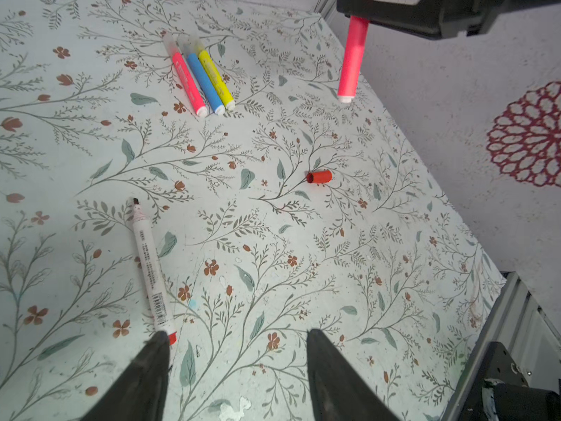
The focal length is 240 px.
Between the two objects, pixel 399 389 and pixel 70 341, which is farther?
pixel 399 389

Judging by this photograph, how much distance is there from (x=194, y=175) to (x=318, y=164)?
208mm

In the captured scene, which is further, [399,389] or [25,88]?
[399,389]

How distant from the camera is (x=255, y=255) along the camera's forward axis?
27.6 cm

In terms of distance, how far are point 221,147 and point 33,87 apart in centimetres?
20.9

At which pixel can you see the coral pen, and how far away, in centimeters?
[349,58], 21.8 centimeters

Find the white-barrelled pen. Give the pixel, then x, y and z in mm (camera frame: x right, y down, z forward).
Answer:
(149,266), at (-118, 47, 197)

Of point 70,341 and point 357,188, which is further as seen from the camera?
point 357,188

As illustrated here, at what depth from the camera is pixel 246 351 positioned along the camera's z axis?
0.758ft

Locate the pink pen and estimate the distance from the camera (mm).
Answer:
(187, 82), 303 mm

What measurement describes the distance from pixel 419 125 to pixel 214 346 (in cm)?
63.8

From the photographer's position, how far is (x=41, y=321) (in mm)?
154

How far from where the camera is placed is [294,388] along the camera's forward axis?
0.244 meters

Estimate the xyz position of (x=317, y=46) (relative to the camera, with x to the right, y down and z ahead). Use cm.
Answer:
(8.0, -35.1, 55.8)

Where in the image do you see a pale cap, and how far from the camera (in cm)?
(170, 44), 31.6 cm

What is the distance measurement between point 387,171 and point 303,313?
33.2 cm

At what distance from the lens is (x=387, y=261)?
392 millimetres

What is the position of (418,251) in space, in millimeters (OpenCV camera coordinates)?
(227, 64, 444)

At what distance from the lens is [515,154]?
52.8 centimetres

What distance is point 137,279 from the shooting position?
20.1 centimetres

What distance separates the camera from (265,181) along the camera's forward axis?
326mm
